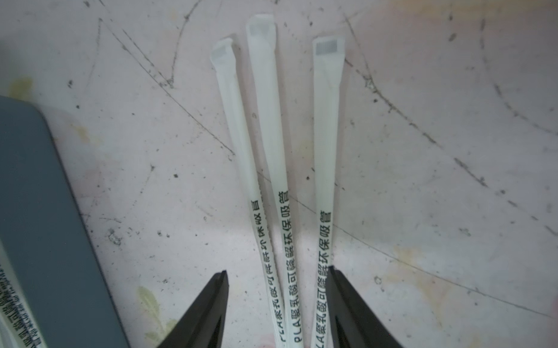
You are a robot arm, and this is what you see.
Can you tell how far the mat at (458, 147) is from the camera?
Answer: The mat at (458, 147) is at a depth of 4.0 inches.
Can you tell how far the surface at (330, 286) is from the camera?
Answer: The surface at (330, 286) is at a depth of 3.9 inches.
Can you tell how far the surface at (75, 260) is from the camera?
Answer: The surface at (75, 260) is at a depth of 5.5 inches.
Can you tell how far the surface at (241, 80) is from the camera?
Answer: The surface at (241, 80) is at a depth of 4.3 inches.
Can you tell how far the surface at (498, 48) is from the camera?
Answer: The surface at (498, 48) is at a depth of 3.6 inches.
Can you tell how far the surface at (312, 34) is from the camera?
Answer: The surface at (312, 34) is at a depth of 4.0 inches.
